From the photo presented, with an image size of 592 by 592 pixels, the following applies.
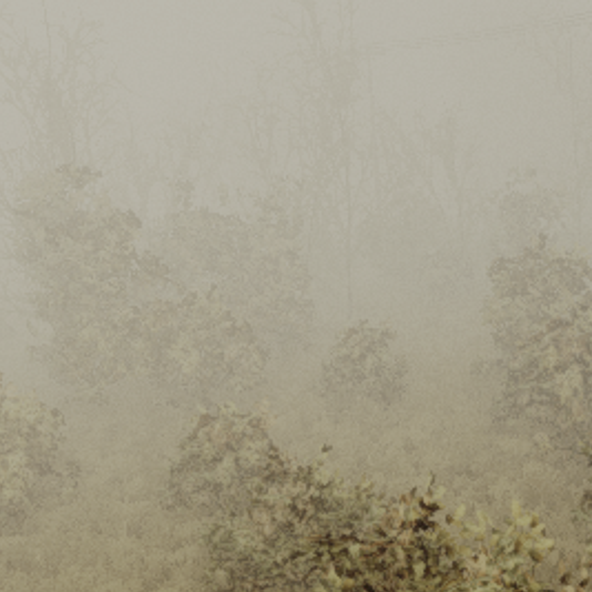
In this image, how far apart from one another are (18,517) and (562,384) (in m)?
9.92

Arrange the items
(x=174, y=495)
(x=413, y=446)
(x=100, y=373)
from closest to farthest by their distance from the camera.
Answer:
(x=174, y=495) → (x=413, y=446) → (x=100, y=373)

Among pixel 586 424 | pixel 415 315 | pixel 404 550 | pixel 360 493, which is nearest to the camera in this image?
pixel 404 550

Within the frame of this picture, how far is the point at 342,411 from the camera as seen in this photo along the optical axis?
16.4m

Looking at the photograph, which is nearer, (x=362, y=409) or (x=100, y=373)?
(x=362, y=409)

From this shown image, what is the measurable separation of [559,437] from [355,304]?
17.2m

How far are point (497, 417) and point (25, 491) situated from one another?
9395 mm

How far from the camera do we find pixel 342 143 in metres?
26.4

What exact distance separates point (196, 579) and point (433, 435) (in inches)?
257

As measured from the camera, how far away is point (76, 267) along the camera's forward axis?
16711mm

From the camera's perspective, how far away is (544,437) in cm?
1298

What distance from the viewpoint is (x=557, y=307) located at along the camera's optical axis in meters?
16.9

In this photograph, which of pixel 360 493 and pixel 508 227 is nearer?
pixel 360 493

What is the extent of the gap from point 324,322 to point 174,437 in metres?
11.8

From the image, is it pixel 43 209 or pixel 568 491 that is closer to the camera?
pixel 568 491

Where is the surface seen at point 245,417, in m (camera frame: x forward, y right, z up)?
(11.73, -0.86, -2.07)

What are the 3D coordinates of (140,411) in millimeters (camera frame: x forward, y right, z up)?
(17830, -3969, -2989)

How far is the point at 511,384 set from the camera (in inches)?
574

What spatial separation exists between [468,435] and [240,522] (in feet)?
22.8

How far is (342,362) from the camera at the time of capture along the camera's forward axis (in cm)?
1764

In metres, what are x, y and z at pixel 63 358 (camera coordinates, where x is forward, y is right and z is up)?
(17.26, -5.76, -1.58)
